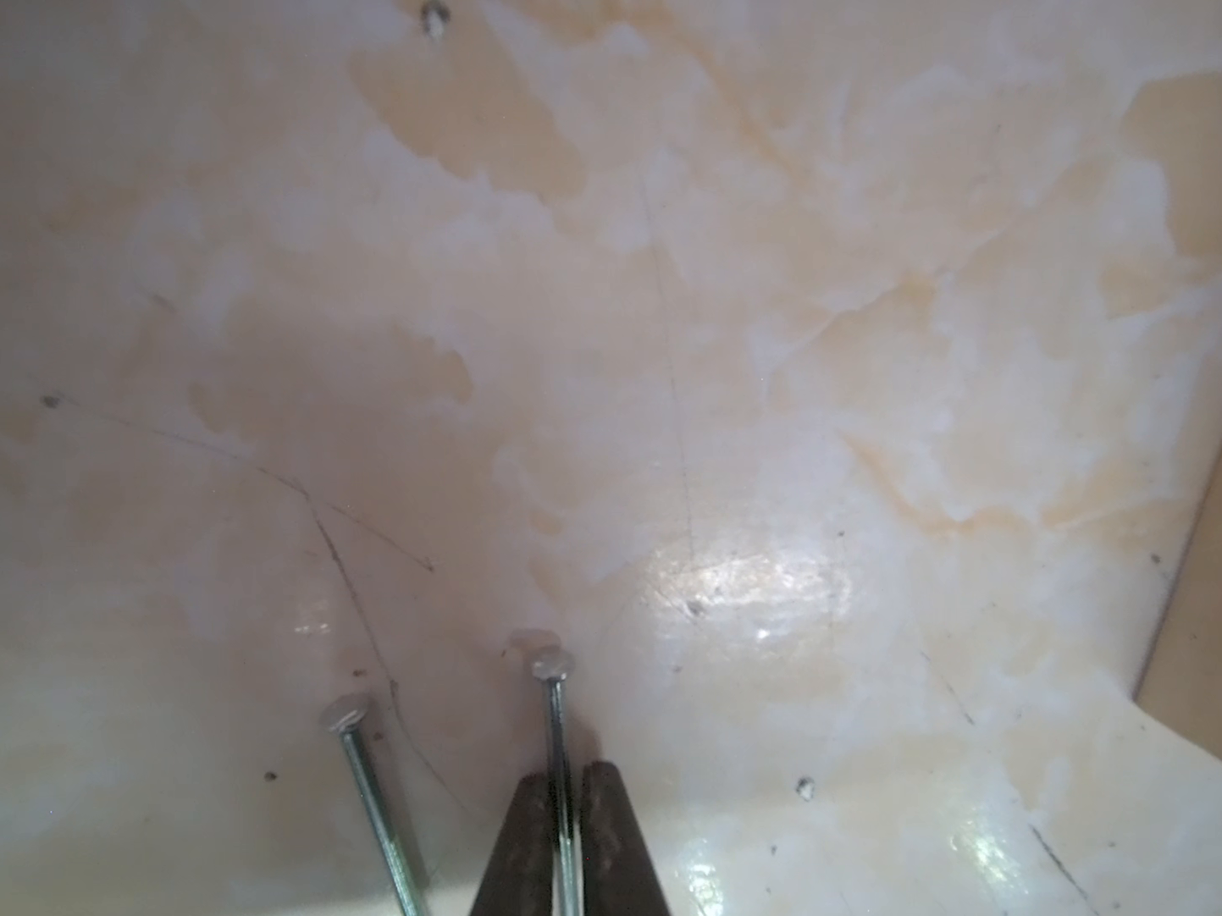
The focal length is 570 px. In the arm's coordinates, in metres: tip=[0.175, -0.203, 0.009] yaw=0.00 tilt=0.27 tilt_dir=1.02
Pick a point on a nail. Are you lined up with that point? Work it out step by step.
Nail: pixel (556, 730)
Where the gripper would land: (559, 800)
Offset right in the picture ≈ -0.001 m
Offset up in the picture ≈ 0.014 m
Picture right, in the arm's axes = (cos(yaw), sin(yaw)) = (cos(0.00), sin(0.00)) = (1.000, 0.000)
Picture up, in the arm's axes = (-sin(yaw), cos(yaw)) = (0.000, 1.000)
Move = offset right × picture right + offset up × picture up = -0.001 × (1.000, 0.000) + 0.014 × (0.000, 1.000) = (-0.001, 0.014) m
Target = tip + move = (0.175, -0.203) + (-0.001, 0.014) = (0.174, -0.189) m
Distance to move = √((-0.001)² + 0.014²) = 0.014 m
Lined up (within 0.02 m)? 0.014 < 0.02, so yes
